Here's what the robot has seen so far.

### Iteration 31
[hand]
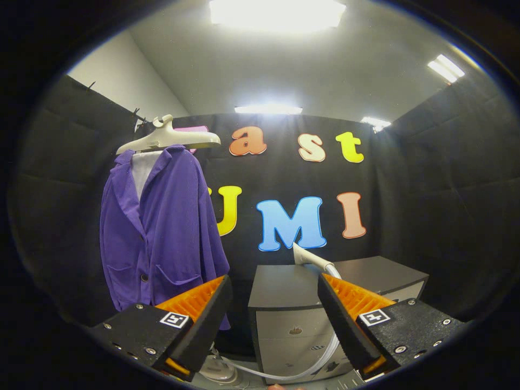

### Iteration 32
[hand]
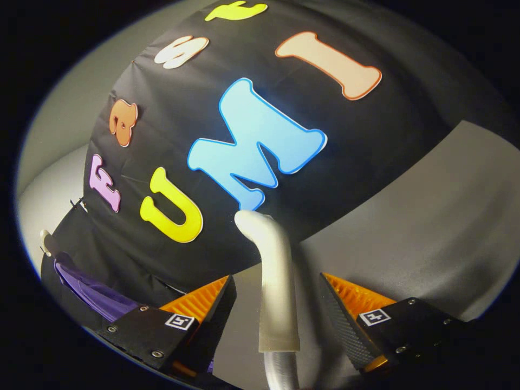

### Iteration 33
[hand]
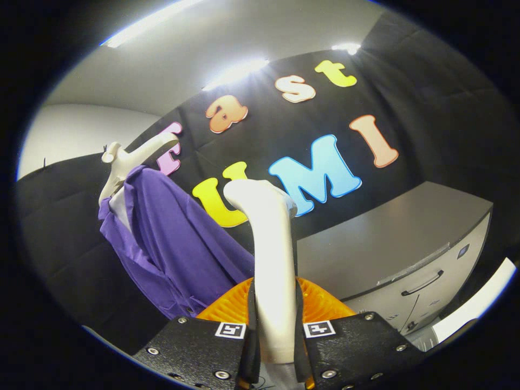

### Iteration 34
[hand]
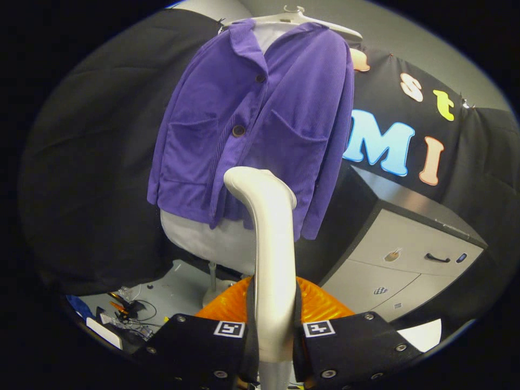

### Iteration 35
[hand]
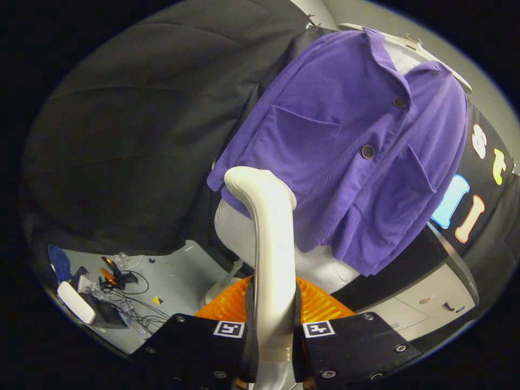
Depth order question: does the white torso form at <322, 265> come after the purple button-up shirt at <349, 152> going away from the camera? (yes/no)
yes
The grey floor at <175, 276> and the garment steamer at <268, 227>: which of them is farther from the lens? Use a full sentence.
Comparing how far the grey floor at <175, 276> and the garment steamer at <268, 227> are from the camera, the farther is the grey floor.
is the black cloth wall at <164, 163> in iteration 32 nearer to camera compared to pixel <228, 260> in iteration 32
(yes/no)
yes
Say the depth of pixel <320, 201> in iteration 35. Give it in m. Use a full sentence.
The distance from the camera to pixel <320, 201> in iteration 35 is 0.24 meters.
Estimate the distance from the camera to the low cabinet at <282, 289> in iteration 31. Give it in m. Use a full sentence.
Seen from the camera, the low cabinet at <282, 289> in iteration 31 lies at a depth of 0.39 meters.
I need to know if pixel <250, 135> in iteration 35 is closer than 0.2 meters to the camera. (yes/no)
no
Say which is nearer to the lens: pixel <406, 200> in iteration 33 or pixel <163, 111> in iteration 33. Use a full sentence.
Weighing pixel <406, 200> in iteration 33 against pixel <163, 111> in iteration 33 for camera distance, the nearer is pixel <406, 200> in iteration 33.
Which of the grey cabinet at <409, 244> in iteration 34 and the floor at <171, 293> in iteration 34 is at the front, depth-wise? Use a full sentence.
Checking the grey cabinet at <409, 244> in iteration 34 against the floor at <171, 293> in iteration 34, the one with less depth is the grey cabinet.
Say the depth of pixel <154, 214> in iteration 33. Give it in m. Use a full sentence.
The estimated depth of pixel <154, 214> in iteration 33 from the camera is 0.30 meters.
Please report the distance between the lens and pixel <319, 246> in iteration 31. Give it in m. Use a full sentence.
By my estimate, pixel <319, 246> in iteration 31 is 0.84 meters from the camera.
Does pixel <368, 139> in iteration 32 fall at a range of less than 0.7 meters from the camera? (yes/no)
yes
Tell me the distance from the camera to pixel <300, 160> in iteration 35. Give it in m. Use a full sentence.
Pixel <300, 160> in iteration 35 sits 0.27 meters from the camera.
